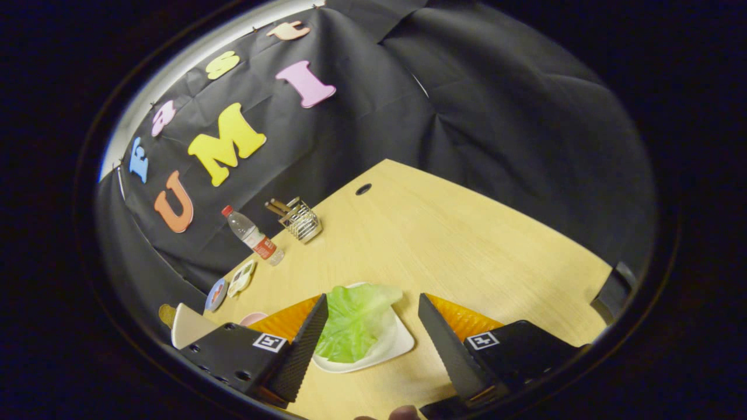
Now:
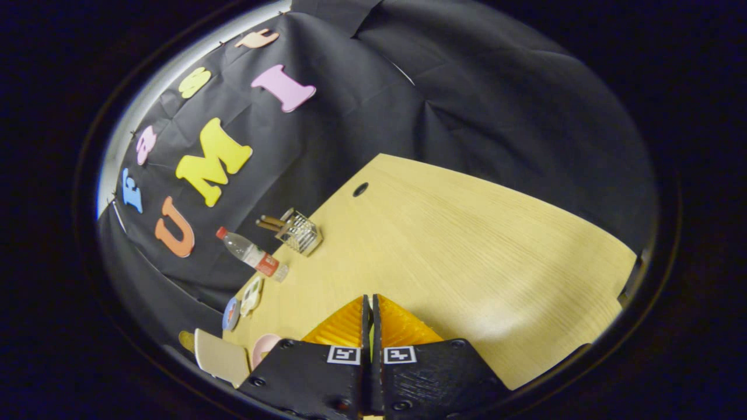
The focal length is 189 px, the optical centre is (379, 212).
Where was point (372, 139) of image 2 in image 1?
[380, 144]
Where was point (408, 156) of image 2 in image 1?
[412, 164]
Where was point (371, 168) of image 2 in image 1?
[376, 171]
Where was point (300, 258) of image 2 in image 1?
[297, 245]
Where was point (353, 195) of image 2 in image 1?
[356, 193]
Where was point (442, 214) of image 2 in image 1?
[434, 217]
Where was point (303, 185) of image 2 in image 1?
[309, 179]
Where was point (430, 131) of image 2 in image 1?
[437, 143]
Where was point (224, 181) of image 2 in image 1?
[234, 163]
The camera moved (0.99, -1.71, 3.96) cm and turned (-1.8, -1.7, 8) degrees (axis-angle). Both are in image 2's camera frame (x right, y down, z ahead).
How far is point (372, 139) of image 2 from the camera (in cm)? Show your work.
Match in image 1: (380, 144)
Lens distortion: too large to triangulate
Depth: about 74.3 cm
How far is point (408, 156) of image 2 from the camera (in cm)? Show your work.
Match in image 1: (412, 164)
Lens distortion: too large to triangulate
Depth: about 80.3 cm
